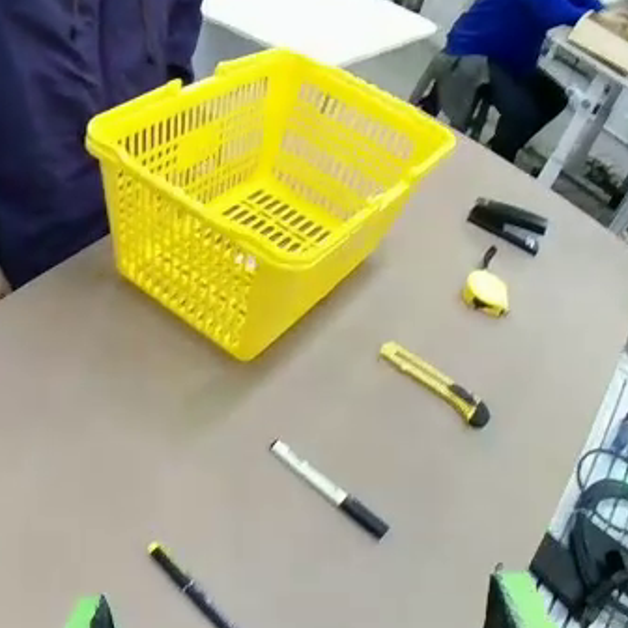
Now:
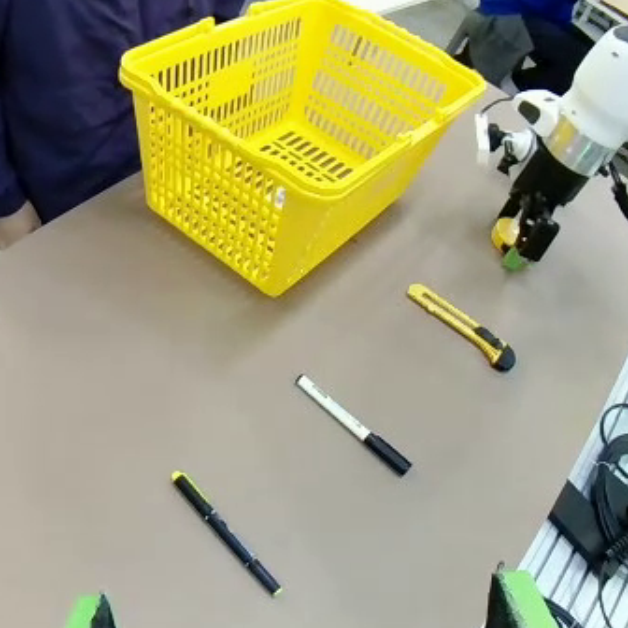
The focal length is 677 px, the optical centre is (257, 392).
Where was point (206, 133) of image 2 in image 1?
[175, 202]
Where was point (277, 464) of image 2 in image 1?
[253, 532]
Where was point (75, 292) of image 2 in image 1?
[47, 361]
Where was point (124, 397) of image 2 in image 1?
[98, 468]
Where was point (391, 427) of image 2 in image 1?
[366, 490]
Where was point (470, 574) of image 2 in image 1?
out of view
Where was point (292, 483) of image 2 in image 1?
[269, 551]
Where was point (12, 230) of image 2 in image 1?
out of view
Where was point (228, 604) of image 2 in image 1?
out of view
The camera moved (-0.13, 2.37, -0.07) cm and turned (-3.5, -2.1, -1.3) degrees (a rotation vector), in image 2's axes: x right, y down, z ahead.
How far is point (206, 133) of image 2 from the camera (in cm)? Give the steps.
In image 1: (175, 202)
Lens distortion: too large to triangulate
Depth by eye: about 54.9 cm
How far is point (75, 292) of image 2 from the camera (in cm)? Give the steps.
In image 1: (47, 361)
Lens distortion: too large to triangulate
Depth by eye: about 65.6 cm
